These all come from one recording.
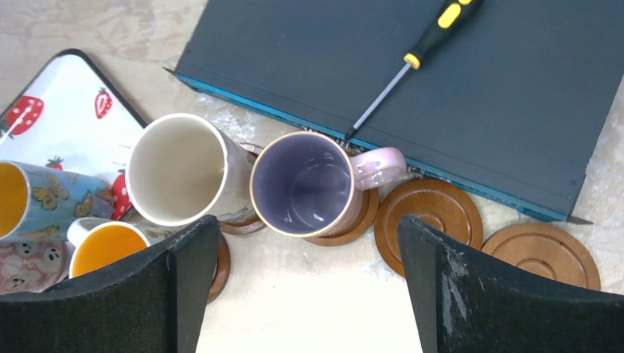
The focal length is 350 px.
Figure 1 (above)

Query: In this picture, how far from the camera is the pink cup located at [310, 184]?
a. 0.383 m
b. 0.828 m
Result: a
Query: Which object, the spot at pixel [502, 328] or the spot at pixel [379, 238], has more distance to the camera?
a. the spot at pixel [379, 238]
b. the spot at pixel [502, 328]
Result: a
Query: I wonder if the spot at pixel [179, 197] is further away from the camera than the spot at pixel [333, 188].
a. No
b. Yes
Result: a
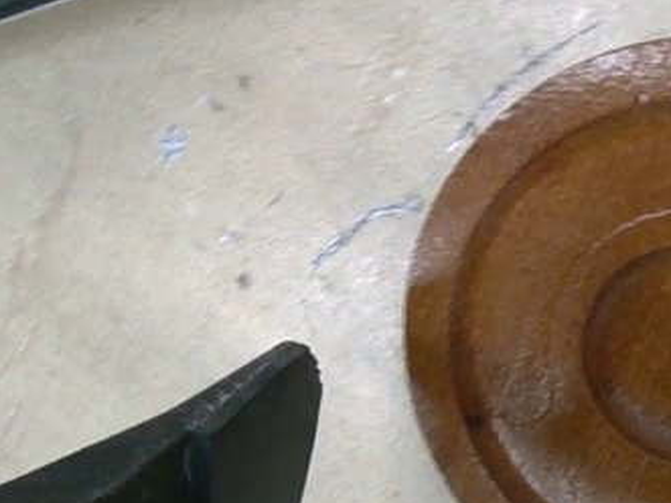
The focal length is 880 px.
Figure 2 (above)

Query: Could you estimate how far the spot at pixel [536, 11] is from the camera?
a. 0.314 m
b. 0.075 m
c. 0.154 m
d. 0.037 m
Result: c
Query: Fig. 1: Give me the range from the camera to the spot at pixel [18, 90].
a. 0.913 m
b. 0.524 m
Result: b
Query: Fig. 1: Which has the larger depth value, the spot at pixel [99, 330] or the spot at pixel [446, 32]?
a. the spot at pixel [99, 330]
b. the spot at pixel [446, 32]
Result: b
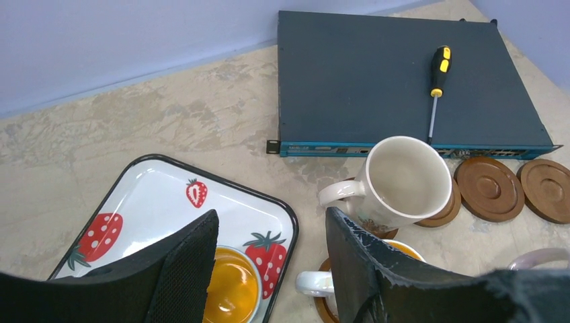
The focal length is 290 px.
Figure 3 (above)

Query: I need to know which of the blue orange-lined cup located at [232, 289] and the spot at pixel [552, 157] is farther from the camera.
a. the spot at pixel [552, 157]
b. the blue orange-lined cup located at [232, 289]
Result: a
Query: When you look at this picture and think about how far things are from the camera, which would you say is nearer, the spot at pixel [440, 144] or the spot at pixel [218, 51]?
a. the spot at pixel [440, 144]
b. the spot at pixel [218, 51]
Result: a
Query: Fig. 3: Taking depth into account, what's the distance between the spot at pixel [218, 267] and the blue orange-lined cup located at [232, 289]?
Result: 0.025 m
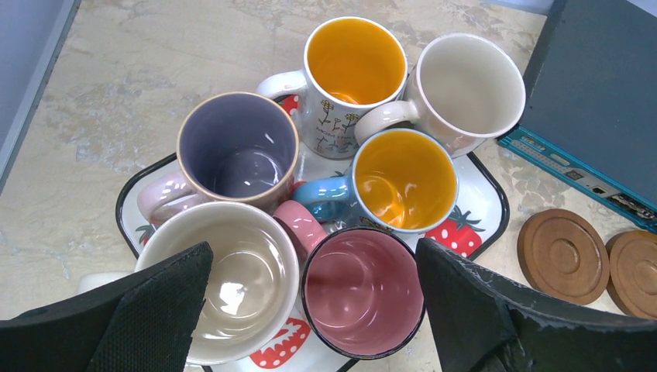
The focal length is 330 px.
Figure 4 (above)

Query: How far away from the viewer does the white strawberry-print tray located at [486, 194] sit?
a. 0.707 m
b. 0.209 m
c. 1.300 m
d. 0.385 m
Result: d
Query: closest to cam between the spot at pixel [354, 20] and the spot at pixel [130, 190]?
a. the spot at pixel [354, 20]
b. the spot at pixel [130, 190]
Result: a
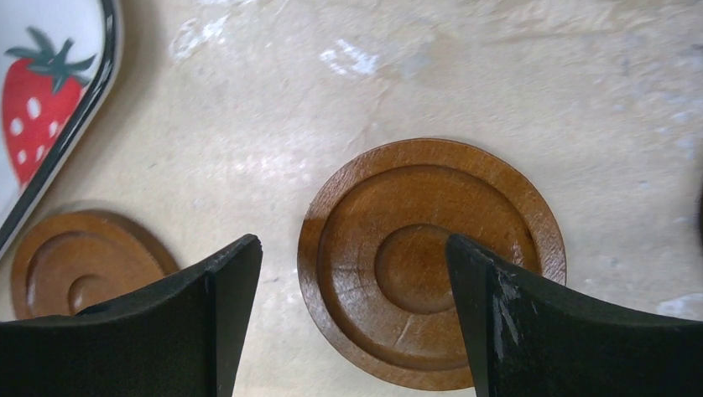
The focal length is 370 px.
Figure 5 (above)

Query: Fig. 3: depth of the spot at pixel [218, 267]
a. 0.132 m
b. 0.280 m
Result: b
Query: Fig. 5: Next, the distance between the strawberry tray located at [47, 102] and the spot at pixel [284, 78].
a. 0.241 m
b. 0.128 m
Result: b
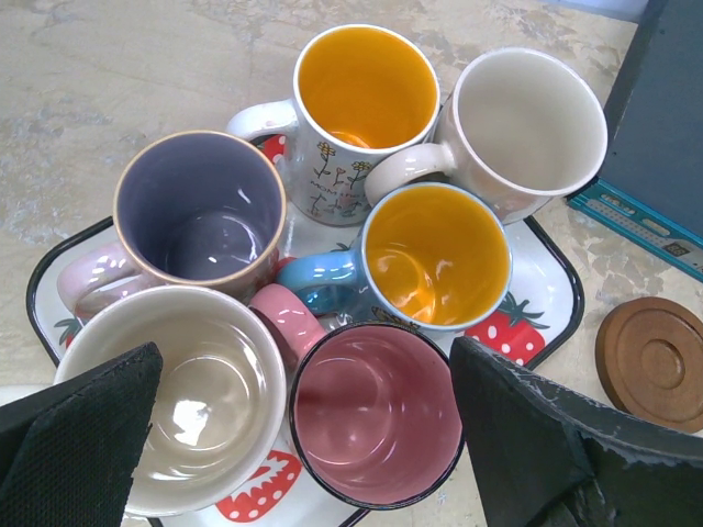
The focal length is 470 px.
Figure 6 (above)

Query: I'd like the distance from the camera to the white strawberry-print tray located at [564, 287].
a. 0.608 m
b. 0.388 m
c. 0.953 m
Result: b
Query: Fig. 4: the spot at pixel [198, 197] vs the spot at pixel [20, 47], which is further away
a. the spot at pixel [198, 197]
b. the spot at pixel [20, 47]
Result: b
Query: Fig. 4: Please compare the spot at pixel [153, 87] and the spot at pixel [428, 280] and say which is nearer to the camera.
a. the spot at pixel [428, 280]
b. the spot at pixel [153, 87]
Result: a
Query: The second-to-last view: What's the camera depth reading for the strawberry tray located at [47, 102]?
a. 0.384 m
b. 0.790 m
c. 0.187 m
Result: c
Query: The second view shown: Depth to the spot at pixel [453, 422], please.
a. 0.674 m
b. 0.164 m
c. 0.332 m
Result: b
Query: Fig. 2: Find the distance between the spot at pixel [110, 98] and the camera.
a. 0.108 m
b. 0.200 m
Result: b
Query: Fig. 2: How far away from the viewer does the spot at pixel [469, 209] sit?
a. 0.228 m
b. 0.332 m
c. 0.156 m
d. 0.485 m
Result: c
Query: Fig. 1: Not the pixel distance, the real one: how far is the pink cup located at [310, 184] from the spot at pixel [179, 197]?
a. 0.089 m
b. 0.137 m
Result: b
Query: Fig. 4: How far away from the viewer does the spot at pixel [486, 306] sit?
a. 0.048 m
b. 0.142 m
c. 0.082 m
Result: c
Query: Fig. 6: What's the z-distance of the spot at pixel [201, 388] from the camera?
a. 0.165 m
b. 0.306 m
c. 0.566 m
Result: b
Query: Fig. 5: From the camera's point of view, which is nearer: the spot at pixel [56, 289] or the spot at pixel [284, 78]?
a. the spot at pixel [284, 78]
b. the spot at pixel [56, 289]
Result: a
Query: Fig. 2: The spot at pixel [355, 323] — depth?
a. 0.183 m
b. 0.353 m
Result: a
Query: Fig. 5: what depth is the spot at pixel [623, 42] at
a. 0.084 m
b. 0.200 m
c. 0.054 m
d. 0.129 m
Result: d
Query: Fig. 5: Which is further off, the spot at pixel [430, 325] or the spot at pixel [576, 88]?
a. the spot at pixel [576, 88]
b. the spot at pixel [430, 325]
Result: b
